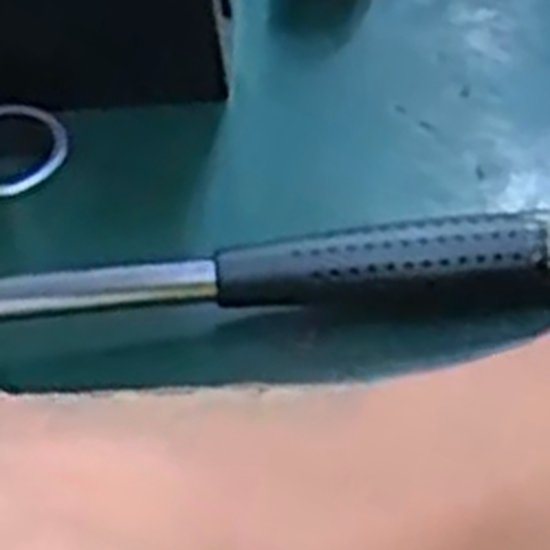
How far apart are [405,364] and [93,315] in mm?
88

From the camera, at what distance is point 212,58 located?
0.465m

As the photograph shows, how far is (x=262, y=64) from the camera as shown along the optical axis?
0.488 m

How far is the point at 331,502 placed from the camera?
174 millimetres

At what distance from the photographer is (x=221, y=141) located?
0.474 m

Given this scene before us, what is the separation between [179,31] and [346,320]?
0.119 meters

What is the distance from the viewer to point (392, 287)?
39.4 cm

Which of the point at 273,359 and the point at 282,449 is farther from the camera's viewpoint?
the point at 273,359

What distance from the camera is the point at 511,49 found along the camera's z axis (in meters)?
0.473

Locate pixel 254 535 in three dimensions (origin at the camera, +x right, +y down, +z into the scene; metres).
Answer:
(-0.002, 0.030, 0.166)

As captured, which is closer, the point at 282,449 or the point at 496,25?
the point at 282,449

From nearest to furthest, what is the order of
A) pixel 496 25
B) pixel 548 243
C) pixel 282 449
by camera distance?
pixel 282 449 < pixel 548 243 < pixel 496 25

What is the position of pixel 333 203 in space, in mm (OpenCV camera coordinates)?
(18, -22, 451)

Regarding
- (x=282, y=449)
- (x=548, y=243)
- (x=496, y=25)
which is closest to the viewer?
(x=282, y=449)

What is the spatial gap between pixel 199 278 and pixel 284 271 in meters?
0.024

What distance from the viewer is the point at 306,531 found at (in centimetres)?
17.0

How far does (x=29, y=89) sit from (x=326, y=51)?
0.322 feet

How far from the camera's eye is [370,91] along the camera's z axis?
47.0 centimetres

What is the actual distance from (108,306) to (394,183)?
0.101 metres

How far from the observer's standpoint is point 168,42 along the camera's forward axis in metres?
0.461

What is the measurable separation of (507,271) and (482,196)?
48 millimetres

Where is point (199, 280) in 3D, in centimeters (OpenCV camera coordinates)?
(-2.1, 0.2, 39.7)
